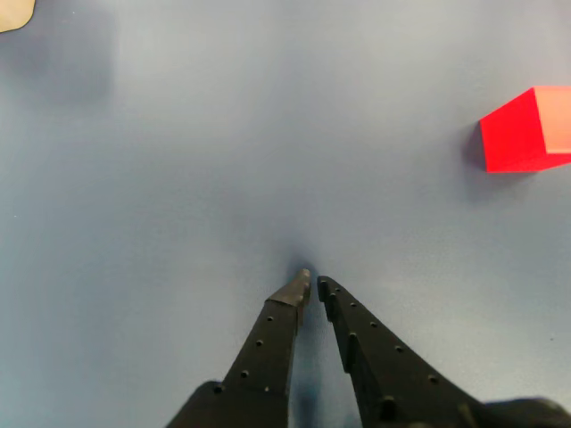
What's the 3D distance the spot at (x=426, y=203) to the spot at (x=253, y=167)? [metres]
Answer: 0.121
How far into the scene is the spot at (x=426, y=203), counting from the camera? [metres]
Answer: 0.148
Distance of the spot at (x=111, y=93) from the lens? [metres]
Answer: 0.173
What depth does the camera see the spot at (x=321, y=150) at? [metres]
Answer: 0.157
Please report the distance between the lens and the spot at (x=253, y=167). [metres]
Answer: 0.159
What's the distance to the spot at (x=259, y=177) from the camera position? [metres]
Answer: 0.158
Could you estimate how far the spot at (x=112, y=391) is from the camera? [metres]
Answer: 0.155
